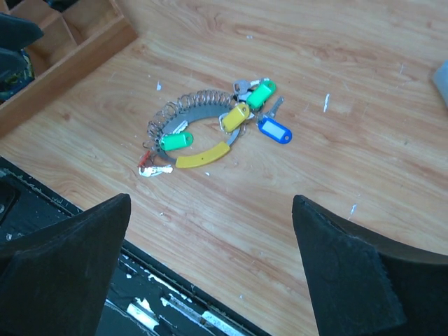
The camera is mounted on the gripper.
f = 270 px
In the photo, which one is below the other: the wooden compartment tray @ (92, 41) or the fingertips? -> the fingertips
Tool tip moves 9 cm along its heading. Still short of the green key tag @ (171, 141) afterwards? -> yes
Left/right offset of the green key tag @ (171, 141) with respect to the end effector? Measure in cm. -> left 6.6 cm
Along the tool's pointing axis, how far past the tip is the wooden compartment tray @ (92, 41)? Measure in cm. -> ~34.5 cm
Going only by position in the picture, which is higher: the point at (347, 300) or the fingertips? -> the fingertips
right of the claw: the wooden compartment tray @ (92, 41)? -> no
